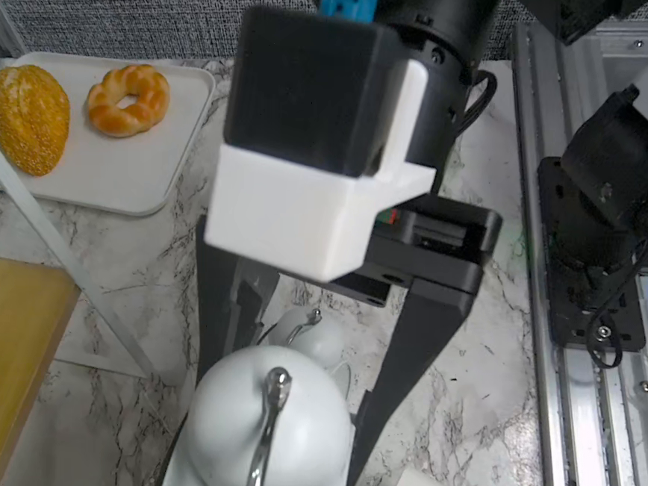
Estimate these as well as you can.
From the camera's point of view, which is nearer: point (437,388) or the bell clock located at (299,444)?
bell clock located at (299,444)
So how far is the bell clock located at (299,444) from point (586,56) (inches)?
26.1
point (586,56) further than 35 inches from cam
Answer yes or no.
No.
I'm trying to figure out if point (298,401) or point (66,212) is closer to the camera. Which?
point (298,401)
I'm wondering how far point (66,212) is from point (4,146). I need it in inches.
4.4
Which has the larger depth value, point (4,146) or point (114,446)?
point (4,146)
Give the depth of point (543,296) relative to the camera. I need it in inches.
19.3
Report the point-to-point distance between point (437,388) and point (298,401). I need it in inches.
13.0
